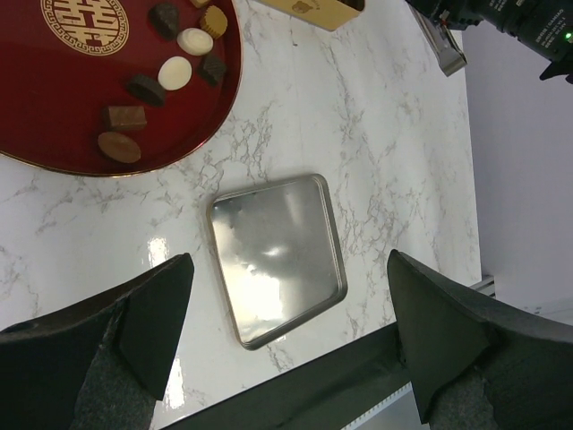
How far to the left or right of where the gripper is pointing is the chocolate located at (122, 118)?
A. left by 15.4 centimetres B. right by 15.4 centimetres
A

Say whether the red dish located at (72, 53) is less than 50 centimetres from the pincer tips.
A. No B. Yes
B

Would you say the grey square tray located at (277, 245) is less than 20 centimetres from the gripper's fingertips?
A. No B. Yes
A

How far the fingers are from the gold emblem located at (92, 27)?
A. 8.5 centimetres B. 4.4 centimetres C. 16.4 centimetres D. 31.7 centimetres
D

how far in front of the tool tip is the chocolate located at (122, 118), along the approach
A. 10.0 centimetres B. 37.0 centimetres C. 70.9 centimetres D. 19.3 centimetres
D

